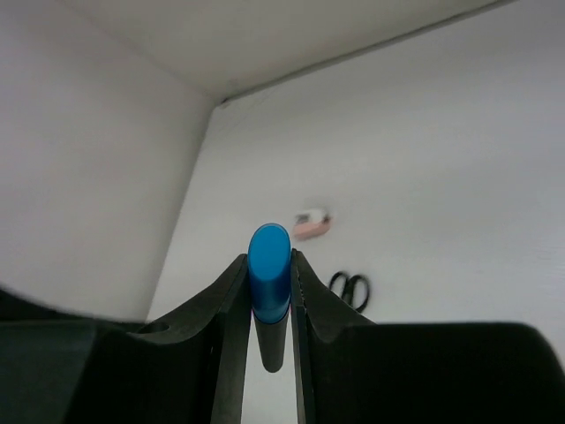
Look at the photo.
The camera is separated from the spot at <335, 270> by 49.9 cm.
From the lens, the blue cap seen at <268, 276> is about 12.1 cm away.
Judging by eye, the spot at <279, 321> is 14.1 cm from the camera.
The blue cap seen at <268, 276> and the scissors seen at <350, 289> are 36.6 cm apart.
Of the spot at <45, 39> and the scissors seen at <350, 289>, the shallower in depth is the scissors seen at <350, 289>.
Judging by eye, the spot at <375, 245> is 47.0 cm from the camera.
The Euclidean distance from the spot at <375, 245> to the spot at <279, 321> measures 35.2 cm.
From the lens, the spot at <390, 64> is about 56.4 cm away.
